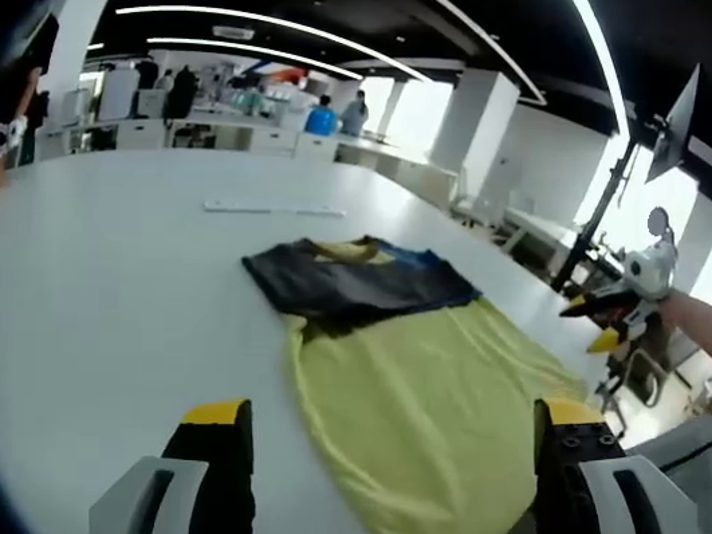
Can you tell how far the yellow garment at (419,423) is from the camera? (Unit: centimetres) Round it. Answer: about 21 centimetres
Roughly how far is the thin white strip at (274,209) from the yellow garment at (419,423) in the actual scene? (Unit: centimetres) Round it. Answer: about 45 centimetres
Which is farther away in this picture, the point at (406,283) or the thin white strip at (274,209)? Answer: the thin white strip at (274,209)
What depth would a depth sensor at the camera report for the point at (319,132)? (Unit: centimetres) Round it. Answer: about 243 centimetres
